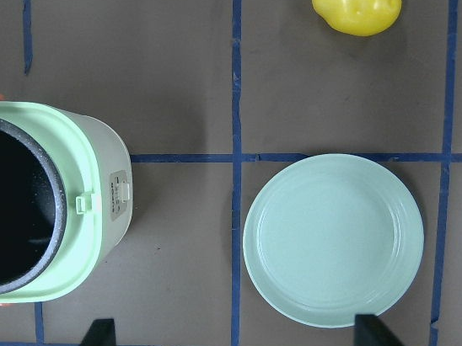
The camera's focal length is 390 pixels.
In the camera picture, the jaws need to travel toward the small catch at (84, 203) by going up.
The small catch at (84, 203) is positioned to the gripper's left.
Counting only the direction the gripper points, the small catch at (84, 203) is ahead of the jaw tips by 5.4 inches.
